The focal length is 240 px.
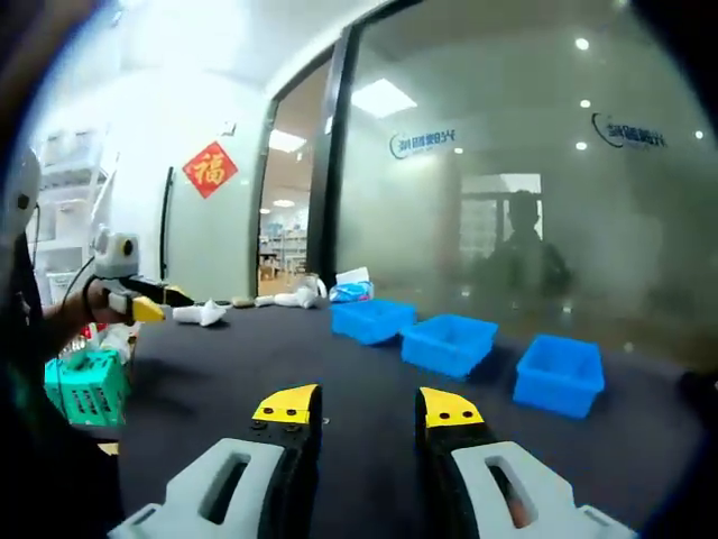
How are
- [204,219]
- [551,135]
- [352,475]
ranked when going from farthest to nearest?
[204,219] → [551,135] → [352,475]

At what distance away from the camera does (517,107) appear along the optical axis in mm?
417

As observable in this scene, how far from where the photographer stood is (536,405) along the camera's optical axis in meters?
0.207

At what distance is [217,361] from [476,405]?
0.367m

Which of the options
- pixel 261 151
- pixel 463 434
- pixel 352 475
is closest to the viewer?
pixel 463 434

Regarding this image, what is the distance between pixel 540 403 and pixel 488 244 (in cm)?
41.8

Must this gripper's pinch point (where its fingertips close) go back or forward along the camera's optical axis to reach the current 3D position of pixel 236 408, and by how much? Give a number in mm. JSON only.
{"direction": "forward", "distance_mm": 72}

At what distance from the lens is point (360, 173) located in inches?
33.05

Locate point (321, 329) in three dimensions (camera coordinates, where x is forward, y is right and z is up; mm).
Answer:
(501, -106, -115)

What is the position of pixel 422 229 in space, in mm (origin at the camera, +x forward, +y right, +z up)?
(672, 152, 137)

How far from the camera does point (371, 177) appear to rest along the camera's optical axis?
800 mm

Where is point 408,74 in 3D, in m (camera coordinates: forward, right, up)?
(0.638, 0.144, 0.753)

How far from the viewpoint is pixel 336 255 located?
96.2 centimetres

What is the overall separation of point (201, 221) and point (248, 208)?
377mm

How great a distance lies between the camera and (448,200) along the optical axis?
1.986 ft

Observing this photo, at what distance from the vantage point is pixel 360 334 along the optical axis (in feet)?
1.425

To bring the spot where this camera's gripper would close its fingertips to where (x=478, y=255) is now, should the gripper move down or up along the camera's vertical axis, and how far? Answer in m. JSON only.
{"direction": "up", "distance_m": 0.110}

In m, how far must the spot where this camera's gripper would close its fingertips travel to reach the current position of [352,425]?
0.126

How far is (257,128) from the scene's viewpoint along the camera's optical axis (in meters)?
1.459

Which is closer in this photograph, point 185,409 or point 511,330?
point 185,409

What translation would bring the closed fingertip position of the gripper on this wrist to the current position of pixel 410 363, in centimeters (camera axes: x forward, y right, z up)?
(23.1, 5.2, -8.3)

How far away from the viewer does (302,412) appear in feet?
0.256

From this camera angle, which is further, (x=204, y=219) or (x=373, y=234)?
(x=204, y=219)

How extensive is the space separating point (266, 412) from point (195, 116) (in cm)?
205.6

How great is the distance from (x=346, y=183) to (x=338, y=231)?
0.200 metres

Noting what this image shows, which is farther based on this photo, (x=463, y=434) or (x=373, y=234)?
(x=373, y=234)

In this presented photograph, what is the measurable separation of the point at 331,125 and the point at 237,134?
1.070 metres
